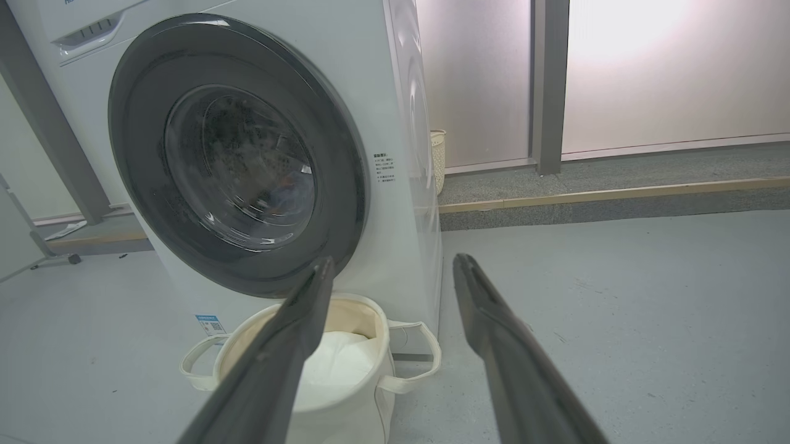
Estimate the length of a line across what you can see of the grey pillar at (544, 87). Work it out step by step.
True size ~ 11.3 cm
Opposite edges: (533, 87), (565, 87)
Apparent size = 565 - 533 = 32 px
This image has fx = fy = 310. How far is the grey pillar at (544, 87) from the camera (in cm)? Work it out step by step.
Depth = focal length * true size / apparent size = 310 * 11.3 / 32 = 109.5 cm
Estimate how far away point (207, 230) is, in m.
0.613
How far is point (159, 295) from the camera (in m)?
1.140
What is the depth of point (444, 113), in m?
1.306
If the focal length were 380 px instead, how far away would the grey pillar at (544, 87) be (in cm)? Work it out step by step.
Depth = focal length * true size / apparent size = 380 * 11.3 / 32 = 134.2 cm
